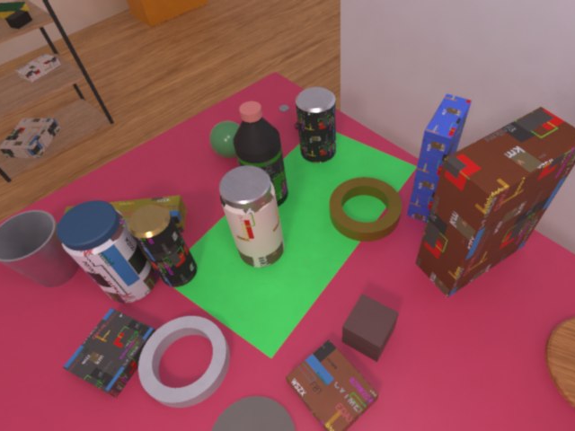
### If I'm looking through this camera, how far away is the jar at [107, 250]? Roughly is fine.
It's 0.52 meters away.

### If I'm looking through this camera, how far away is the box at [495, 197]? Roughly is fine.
It's 0.39 meters away.

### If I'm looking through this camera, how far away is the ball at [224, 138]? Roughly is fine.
It's 0.73 meters away.

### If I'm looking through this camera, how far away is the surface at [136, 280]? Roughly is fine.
It's 0.58 meters away.

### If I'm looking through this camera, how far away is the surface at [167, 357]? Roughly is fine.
It's 0.55 meters away.

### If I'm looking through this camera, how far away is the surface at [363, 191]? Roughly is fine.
It's 0.69 meters away.

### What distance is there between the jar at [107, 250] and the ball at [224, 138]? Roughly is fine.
0.30 meters or so.

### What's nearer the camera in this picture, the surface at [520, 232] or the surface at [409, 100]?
Should be the surface at [520, 232].

